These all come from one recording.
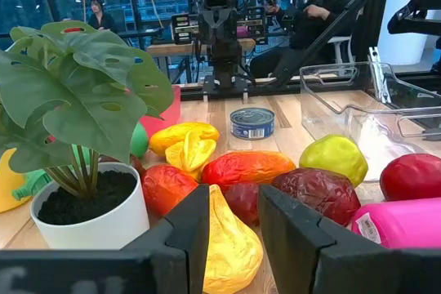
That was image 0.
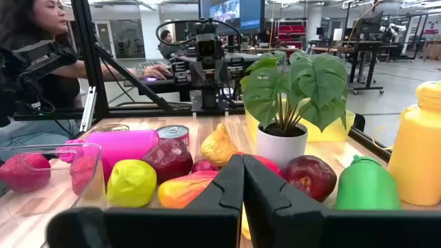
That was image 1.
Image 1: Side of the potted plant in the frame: right.
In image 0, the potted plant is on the left.
